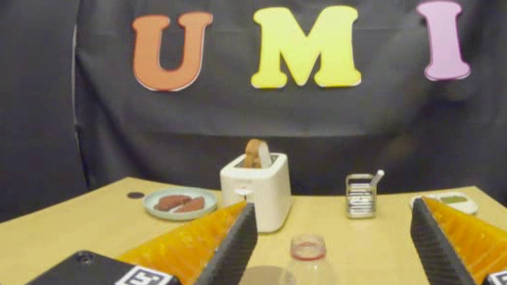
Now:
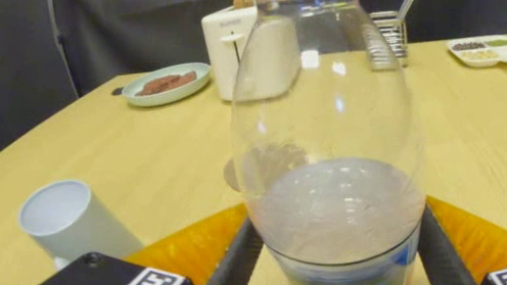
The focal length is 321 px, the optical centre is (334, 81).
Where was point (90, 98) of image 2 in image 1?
[105, 193]
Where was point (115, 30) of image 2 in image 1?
[130, 137]
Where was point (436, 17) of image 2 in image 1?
[406, 173]
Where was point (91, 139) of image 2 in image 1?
[114, 238]
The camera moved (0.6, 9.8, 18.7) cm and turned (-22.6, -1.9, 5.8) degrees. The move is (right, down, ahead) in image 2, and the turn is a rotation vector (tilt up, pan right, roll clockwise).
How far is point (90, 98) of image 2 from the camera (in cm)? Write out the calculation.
Match in image 1: (105, 193)
Lens distortion: too large to triangulate
Depth by eye: about 69.1 cm
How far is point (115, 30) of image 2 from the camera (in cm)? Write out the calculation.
Match in image 1: (130, 137)
Lens distortion: too large to triangulate
Depth by eye: about 84.7 cm
